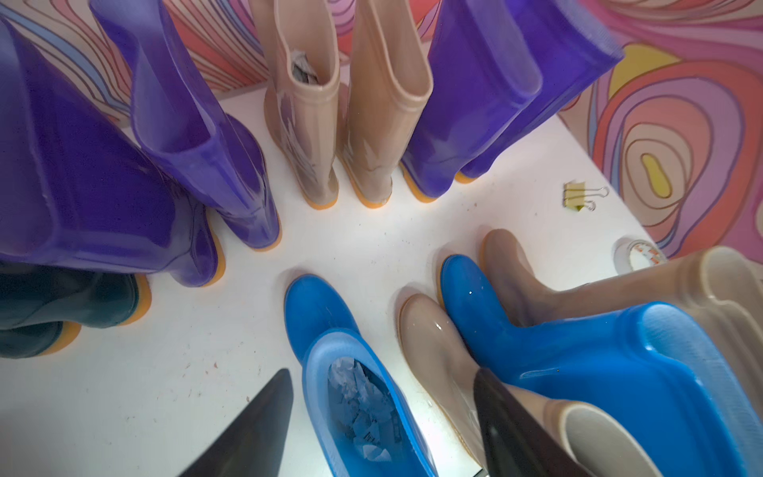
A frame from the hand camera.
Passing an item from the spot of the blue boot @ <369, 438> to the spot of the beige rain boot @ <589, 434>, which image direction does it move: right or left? right
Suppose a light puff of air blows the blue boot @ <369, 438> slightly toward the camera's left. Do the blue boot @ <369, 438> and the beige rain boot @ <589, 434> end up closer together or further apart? further apart
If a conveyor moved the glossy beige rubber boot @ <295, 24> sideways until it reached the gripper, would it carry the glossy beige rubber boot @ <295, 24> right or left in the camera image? right
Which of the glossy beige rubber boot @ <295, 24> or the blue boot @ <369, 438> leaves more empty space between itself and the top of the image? the blue boot
